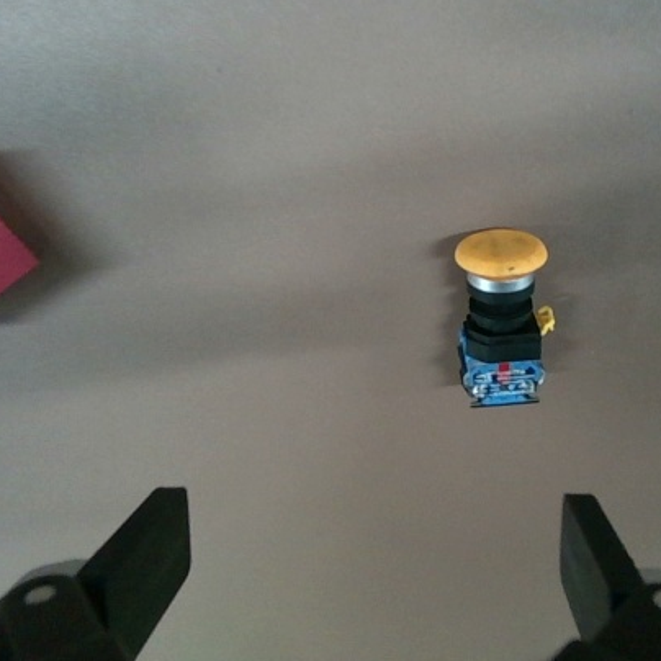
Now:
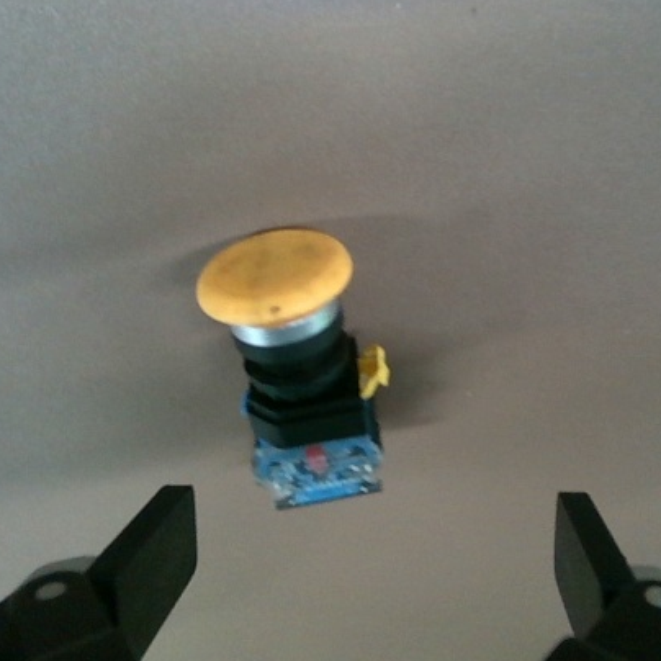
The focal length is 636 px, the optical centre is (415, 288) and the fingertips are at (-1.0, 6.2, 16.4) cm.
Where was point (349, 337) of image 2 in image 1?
[532, 298]
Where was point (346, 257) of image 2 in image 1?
[544, 247]
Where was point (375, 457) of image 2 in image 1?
[540, 376]
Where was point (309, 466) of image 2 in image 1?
[499, 378]
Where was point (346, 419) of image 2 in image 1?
[528, 347]
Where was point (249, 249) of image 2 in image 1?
[485, 237]
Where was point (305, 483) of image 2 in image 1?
[493, 390]
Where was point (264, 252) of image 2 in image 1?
[494, 239]
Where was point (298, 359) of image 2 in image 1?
[506, 304]
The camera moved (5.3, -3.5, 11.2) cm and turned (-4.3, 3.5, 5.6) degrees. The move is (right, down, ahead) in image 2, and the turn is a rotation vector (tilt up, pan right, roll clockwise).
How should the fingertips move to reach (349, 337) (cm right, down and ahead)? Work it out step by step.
Match in image 1: (532, 298)
Lens distortion: small
Without the rotation = (532, 298) rotated by (4.3, -3.5, -5.6) degrees = (491, 241)
Disparity in x = 491 - 349 = 142 px
Pixels from centre = 491 - 415 = 76 px
Depth = (focal length * move right - pixels from centre * move ahead) / disparity = (636 * 5.3 - 76 * 11.2) / 142 = (3370.8 - 851.2) / 142 = 2519.6 / 142 = 17.7 cm
Right of the camera = (x - centre x) * depth / focal length = (349 - 415) * 17.7 / 636 = -1.8 cm
Down from the camera = (y - centre y) * depth / focal length = (337 - 288) * 17.7 / 636 = 1.4 cm
Offset = (right, down, depth) - fingertips = (-1.8, 1.4, 17.7) - (-1.0, 6.2, 16.4) = (-0.8, -4.8, 1.3) cm
Would the fingertips close on that exact spot? no
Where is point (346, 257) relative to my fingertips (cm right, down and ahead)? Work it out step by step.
Match in image 1: (544, 247)
Lens distortion: small
Without the rotation = (544, 247) rotated by (4.3, -3.5, -5.6) degrees = (498, 189)
Disparity in x = 498 - 346 = 152 px
Pixels from centre = 498 - 415 = 83 px
Depth = (focal length * move right - pixels from centre * move ahead) / disparity = (636 * 5.3 - 83 * 11.2) / 152 = (3370.8 - 929.6) / 152 = 2441.2 / 152 = 16.1 cm
Right of the camera = (x - centre x) * depth / focal length = (346 - 415) * 16.1 / 636 = -1.7 cm
Down from the camera = (y - centre y) * depth / focal length = (257 - 288) * 16.1 / 636 = -0.8 cm
Offset = (right, down, depth) - fingertips = (-1.7, -0.8, 16.1) - (-1.0, 6.2, 16.4) = (-0.7, -7.0, -0.3) cm
Would the fingertips close on that exact spot? no
